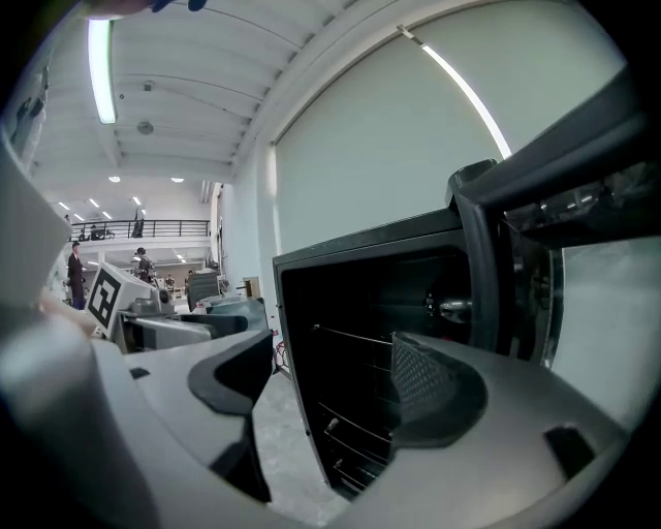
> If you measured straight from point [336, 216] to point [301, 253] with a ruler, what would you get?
80.0 centimetres
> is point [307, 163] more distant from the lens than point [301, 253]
yes
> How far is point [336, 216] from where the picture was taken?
100.8 centimetres
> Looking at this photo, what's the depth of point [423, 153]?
59.1 centimetres
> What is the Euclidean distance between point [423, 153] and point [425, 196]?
22.2 centimetres
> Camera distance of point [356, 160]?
86.2 centimetres
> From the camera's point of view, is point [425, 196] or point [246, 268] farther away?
point [246, 268]
